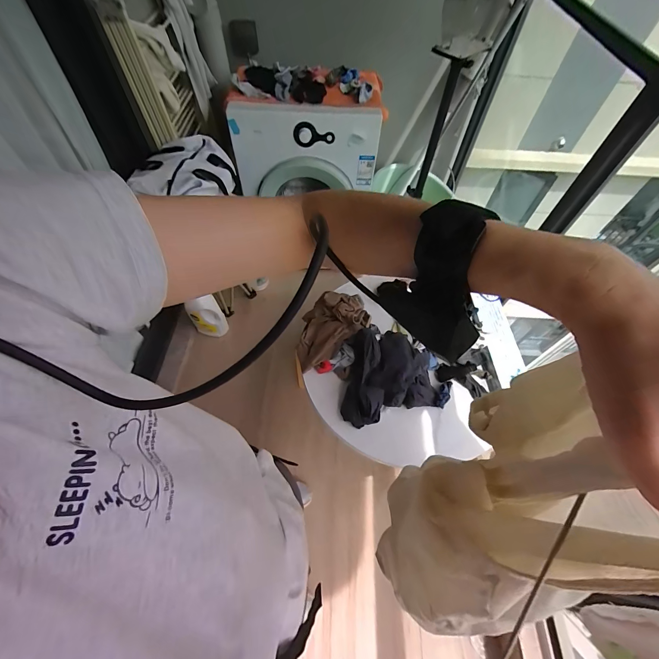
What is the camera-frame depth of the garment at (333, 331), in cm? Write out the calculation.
Opposite edges: (296, 356), (362, 299)
Real size across the view ~ 33.0 cm
Apparent size = sqrt((362 - 296)**2 + (356 - 299)**2) = 87 px
Focal length ~ 320 px
Distance = focal length * real size / apparent size = 320 * 33.0 / 87 = 121.4 cm
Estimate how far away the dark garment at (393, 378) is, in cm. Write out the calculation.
Opposite edges: (369, 327), (369, 425)
Real size across the view ~ 33.1 cm
Apparent size = 425 - 327 = 98 px
Distance = focal length * real size / apparent size = 320 * 33.1 / 98 = 108.1 cm
